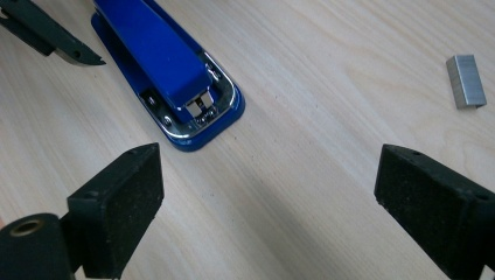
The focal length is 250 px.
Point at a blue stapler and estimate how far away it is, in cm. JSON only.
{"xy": [188, 93], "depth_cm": 11.8}
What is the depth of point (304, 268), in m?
0.146
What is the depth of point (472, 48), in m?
0.178
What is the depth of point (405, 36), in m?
0.183
